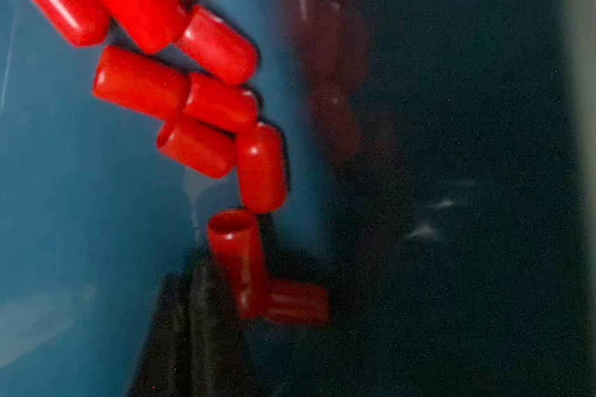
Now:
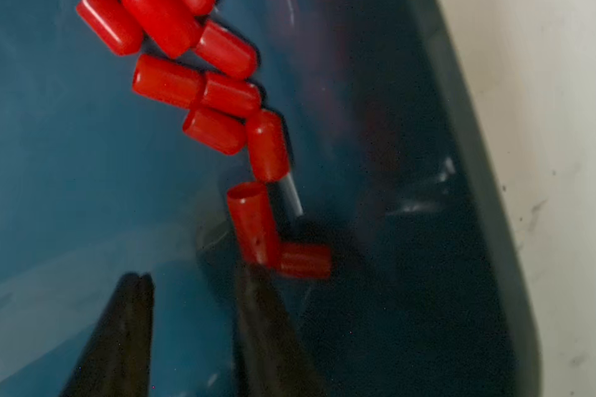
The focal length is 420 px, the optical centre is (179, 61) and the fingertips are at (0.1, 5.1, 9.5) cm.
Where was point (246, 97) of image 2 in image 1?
[240, 108]
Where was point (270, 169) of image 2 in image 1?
[264, 197]
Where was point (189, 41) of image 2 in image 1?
[171, 32]
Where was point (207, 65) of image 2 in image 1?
[192, 65]
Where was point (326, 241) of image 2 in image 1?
[323, 279]
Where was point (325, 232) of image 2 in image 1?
[320, 268]
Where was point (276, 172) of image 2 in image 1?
[270, 201]
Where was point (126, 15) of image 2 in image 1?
out of view
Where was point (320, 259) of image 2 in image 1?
[315, 301]
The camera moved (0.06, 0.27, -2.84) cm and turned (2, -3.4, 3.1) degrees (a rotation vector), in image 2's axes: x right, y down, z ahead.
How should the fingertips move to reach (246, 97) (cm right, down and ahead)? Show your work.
Same point in image 1: (240, 108)
Lens distortion: small
Without the rotation = (240, 108) rotated by (-2, 3.4, -3.1) degrees = (269, 119)
Shift in x = 269 - 246 = 23 px
Pixels from centre = 269 - 179 = 90 px
Depth = (focal length * move right - pixels from centre * move ahead) / shift = (420 * 0.06 - 90 * (-2.84)) / 23 = (25.2 - (-255.6)) / 23 = 280.8 / 23 = 12.2 cm
Right of the camera = (x - centre x) * depth / focal length = (246 - 179) * 12.2 / 420 = 1.9 cm
Down from the camera = (y - centre y) * depth / focal length = (97 - 61) * 12.2 / 420 = 1.0 cm
From the fingertips = (right, down, depth) - fingertips = (1.9, 1.0, 12.2) - (0.1, 5.1, 9.5) = (1.8, -4.1, 2.7) cm
Between the fingers? no
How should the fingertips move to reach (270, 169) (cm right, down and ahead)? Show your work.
Same point in image 1: (264, 197)
Lens distortion: small
Without the rotation = (264, 197) rotated by (-2, 3.4, -3.1) degrees = (299, 210)
Shift in y = 210 - 169 = 41 px
Pixels from centre = 210 - 61 = 149 px
Depth = (focal length * move down - pixels from centre * move ahead) / shift = (420 * 0.27 - 149 * (-2.84)) / 41 = (113.4 - (-423.16)) / 41 = 536.56 / 41 = 13.1 cm
Right of the camera: about 2.9 cm
Down from the camera: about 3.1 cm
From the fingertips = (right, down, depth) - fingertips = (2.9, 3.1, 13.1) - (0.1, 5.1, 9.5) = (2.8, -2.0, 3.6) cm
Between the fingers? no
